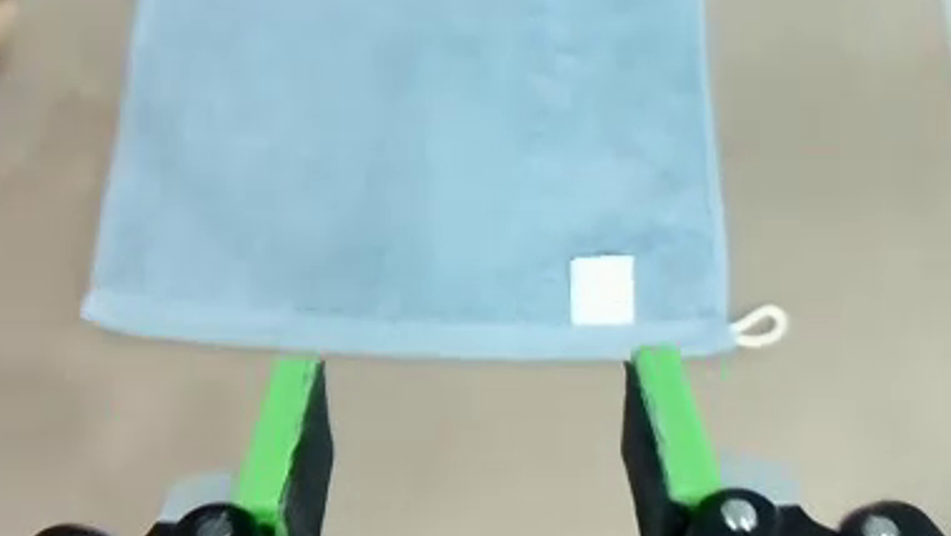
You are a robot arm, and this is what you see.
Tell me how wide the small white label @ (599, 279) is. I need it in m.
Approx. 0.033 metres.
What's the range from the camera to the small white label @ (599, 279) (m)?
Approx. 0.469 metres.
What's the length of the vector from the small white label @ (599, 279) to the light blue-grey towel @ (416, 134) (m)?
Approx. 0.126 metres.
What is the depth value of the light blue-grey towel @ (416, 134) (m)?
Approx. 0.493 metres.
